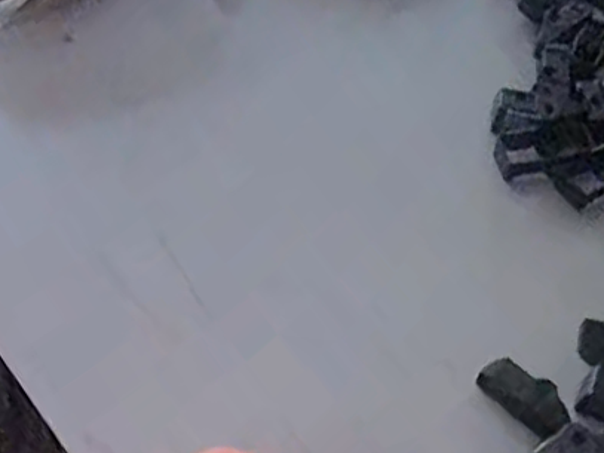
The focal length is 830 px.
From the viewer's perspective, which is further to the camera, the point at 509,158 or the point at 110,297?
the point at 110,297

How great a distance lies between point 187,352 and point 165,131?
142 millimetres

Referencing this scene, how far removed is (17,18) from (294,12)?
0.170m

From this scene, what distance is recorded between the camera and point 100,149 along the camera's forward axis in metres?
0.502

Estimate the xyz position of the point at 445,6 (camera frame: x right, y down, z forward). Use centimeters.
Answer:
(9.4, -14.4, 54.1)

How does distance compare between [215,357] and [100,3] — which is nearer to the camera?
[100,3]

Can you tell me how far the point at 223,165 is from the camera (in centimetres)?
51.6

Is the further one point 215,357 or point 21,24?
point 215,357

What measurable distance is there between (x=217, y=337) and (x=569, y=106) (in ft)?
0.846

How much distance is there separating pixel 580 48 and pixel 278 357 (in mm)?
272

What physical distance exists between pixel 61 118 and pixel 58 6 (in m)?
0.067

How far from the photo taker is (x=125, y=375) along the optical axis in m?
0.512

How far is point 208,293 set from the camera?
528mm

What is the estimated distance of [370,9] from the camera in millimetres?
539

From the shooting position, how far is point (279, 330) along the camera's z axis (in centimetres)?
54.9

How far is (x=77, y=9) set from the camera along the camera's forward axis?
0.496 metres

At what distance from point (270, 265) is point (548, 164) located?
18.4 centimetres

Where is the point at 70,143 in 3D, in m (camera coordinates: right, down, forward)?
(-0.140, -0.050, 0.495)

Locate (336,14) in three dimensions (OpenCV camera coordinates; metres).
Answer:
(0.022, -0.137, 0.533)

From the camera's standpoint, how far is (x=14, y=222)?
493mm

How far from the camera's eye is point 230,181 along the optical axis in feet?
1.704
